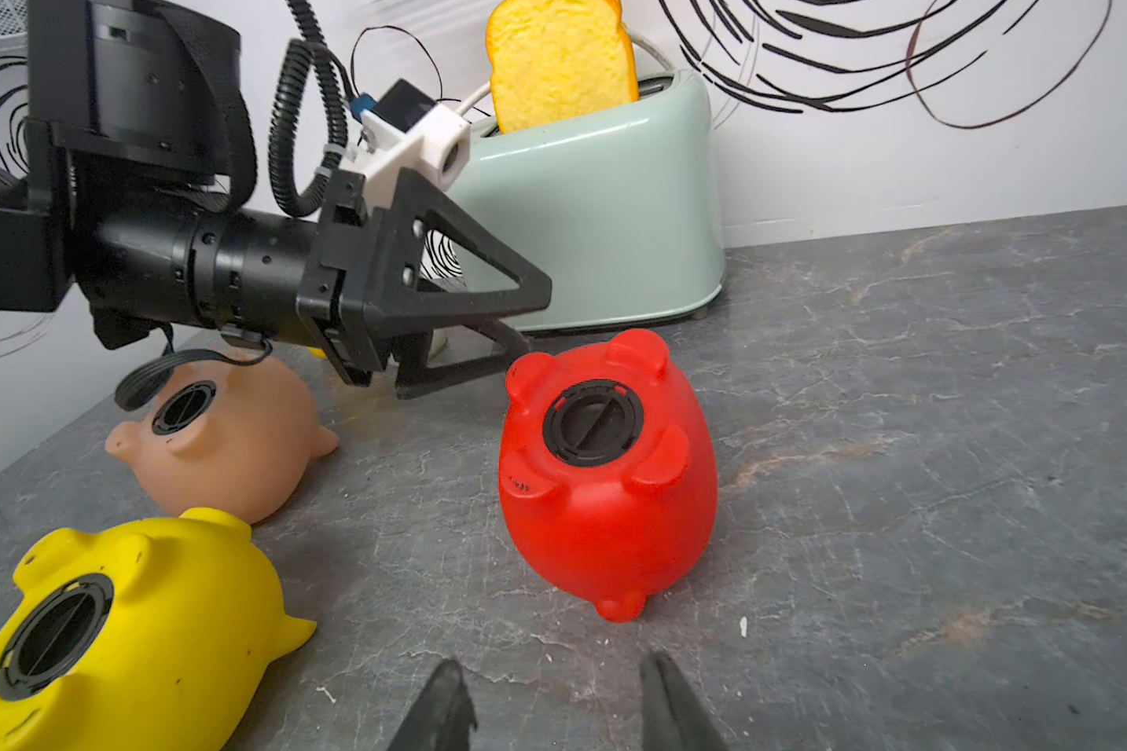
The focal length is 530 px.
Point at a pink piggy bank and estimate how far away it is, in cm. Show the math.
Position in the image: (230, 434)
Edge pixels: (170, 381), (285, 500)
Apparent size = √((285 − 170)² + (500 − 381)²) = 165 px
Actual size ≈ 10.8 cm
Distance = focal length × actual size ÷ apparent size = 530 × 10.8 ÷ 165 = 34.7 cm
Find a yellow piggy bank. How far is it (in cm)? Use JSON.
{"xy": [99, 703], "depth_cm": 19.4}
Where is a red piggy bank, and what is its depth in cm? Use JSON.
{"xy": [607, 454], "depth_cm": 21.2}
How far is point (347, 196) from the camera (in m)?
0.220
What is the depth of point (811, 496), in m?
0.280
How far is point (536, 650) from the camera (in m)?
0.253
